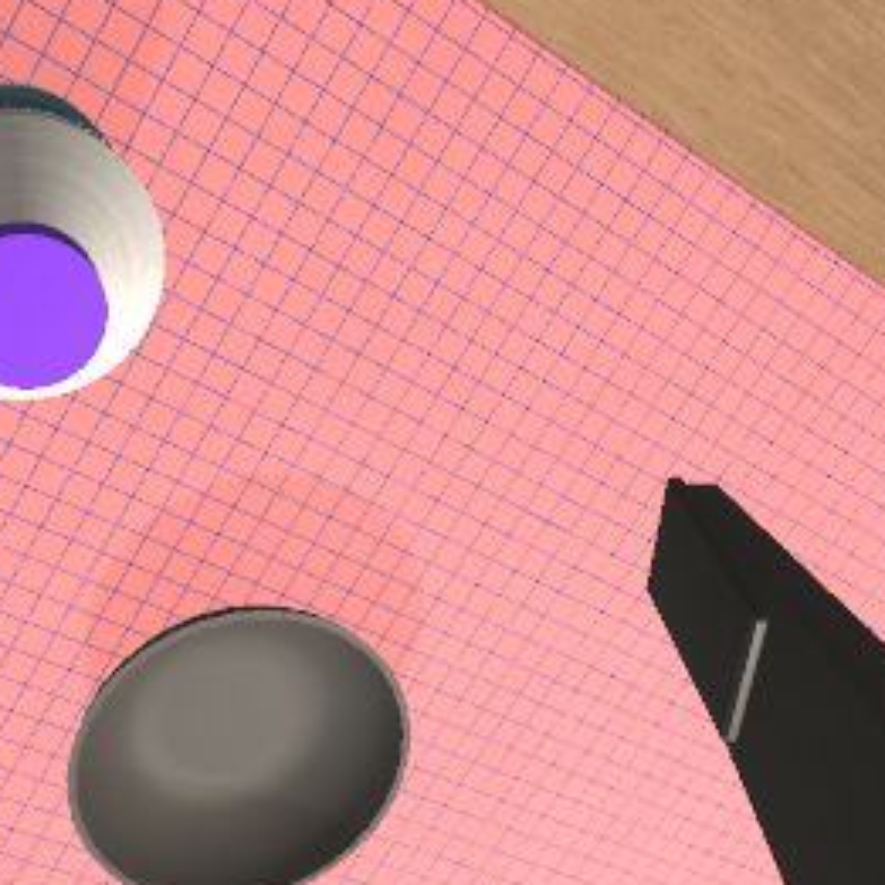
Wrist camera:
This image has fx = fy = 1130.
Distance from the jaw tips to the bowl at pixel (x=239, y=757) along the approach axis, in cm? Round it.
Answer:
Around 23 cm to go.
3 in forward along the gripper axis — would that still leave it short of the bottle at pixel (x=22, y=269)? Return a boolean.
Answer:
True
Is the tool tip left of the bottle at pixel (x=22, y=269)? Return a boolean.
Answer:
False
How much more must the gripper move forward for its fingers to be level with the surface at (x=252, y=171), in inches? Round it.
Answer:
Around 10 in to go.
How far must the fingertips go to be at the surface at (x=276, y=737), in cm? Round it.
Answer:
The surface at (x=276, y=737) is 34 cm away.
